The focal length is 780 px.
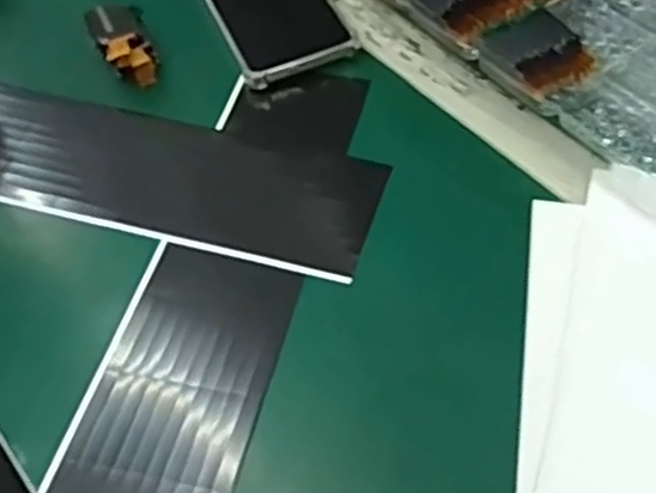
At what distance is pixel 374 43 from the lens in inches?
20.63

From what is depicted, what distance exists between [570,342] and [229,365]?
0.239m

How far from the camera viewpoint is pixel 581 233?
1.386 feet

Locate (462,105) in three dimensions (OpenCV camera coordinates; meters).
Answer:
(0.088, -0.091, 0.488)

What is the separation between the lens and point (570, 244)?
1.377ft

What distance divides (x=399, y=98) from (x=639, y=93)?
15.1 cm

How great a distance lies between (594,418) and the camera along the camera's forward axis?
0.367m

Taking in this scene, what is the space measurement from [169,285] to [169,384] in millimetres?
62

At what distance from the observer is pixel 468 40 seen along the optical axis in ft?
1.558

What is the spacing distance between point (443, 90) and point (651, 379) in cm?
22.5

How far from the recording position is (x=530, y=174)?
0.453 metres

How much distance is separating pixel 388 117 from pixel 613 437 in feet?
0.769

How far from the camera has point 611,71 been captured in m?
0.468

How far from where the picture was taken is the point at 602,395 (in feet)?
1.225

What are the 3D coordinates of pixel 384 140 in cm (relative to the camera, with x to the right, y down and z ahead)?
(3.7, -6.7, 48.3)

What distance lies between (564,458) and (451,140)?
0.205 meters

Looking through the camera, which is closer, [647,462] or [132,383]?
[647,462]

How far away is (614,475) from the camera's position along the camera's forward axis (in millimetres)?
352

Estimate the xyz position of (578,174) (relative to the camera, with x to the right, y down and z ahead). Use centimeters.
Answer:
(15.0, -4.3, 44.5)
